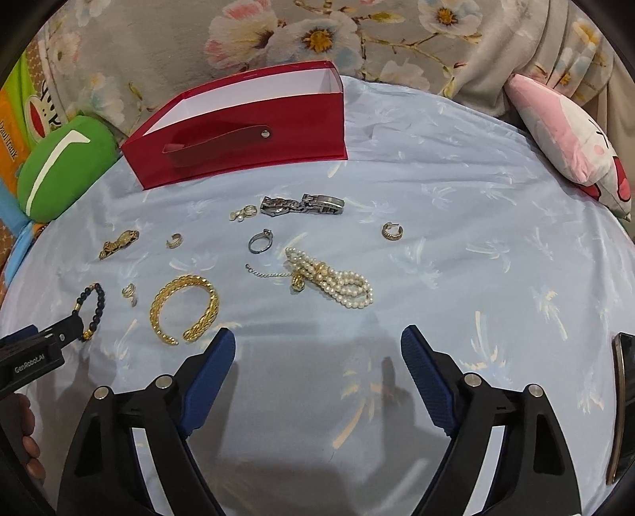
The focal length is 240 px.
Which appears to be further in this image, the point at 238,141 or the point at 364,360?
the point at 238,141

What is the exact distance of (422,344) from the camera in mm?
94

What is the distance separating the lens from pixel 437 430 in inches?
4.03

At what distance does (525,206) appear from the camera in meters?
0.225

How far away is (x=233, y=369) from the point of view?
135 millimetres

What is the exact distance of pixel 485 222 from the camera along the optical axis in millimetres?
207

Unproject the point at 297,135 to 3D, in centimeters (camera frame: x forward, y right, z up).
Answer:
(26.8, -2.6, 15.9)

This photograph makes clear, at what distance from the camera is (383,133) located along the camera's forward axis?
343 mm

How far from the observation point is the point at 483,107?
429 mm

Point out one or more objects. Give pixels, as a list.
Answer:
- pearl bracelet (331, 282)
- pink plush (572, 143)
- silver ring (260, 241)
- silver watch band (301, 205)
- gold bangle (184, 310)

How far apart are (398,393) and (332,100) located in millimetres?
279

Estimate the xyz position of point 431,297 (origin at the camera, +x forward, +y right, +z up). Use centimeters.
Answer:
(15.9, 7.9, -2.1)

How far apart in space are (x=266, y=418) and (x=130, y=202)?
365 mm

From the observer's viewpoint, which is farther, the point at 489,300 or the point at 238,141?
the point at 238,141

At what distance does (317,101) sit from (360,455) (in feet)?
1.023

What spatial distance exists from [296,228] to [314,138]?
0.138 metres

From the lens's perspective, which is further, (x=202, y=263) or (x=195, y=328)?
(x=202, y=263)

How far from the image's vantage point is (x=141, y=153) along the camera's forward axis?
256 millimetres
